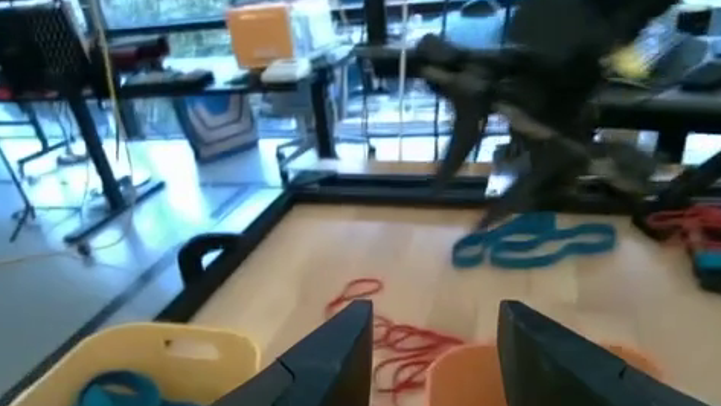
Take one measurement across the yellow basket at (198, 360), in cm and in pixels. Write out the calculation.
True span ≈ 14.6 cm
Opposite edges: (45, 374), (259, 357)
Span in pixels = √((259 - 45)² + (374 - 357)²) = 215 px
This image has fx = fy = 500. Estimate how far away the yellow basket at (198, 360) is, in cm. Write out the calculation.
Distance = focal length × true span / span in pixels = 500 × 14.6 / 215 = 34.0 cm
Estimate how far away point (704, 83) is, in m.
0.82
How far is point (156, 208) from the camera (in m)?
2.88
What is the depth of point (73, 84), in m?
2.05
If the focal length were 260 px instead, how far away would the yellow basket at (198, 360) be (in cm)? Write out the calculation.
Distance = focal length × true span / span in pixels = 260 × 14.6 / 215 = 17.7 cm
